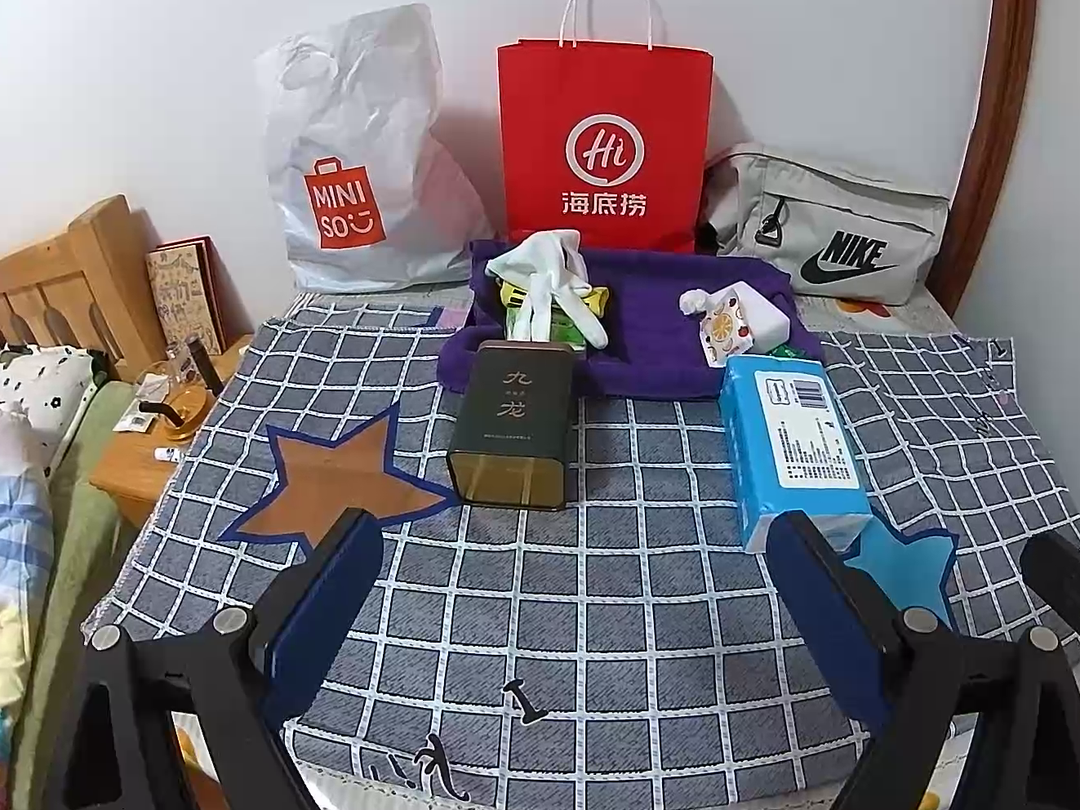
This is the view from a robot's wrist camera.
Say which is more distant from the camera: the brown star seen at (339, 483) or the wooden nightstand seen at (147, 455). The wooden nightstand
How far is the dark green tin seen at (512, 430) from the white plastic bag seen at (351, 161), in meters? 0.320m
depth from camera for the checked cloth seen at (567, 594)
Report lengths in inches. 12.1in
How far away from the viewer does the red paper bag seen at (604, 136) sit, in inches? 19.7in
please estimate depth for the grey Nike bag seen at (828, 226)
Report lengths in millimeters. 533mm
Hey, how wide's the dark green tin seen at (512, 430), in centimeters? 8.1cm
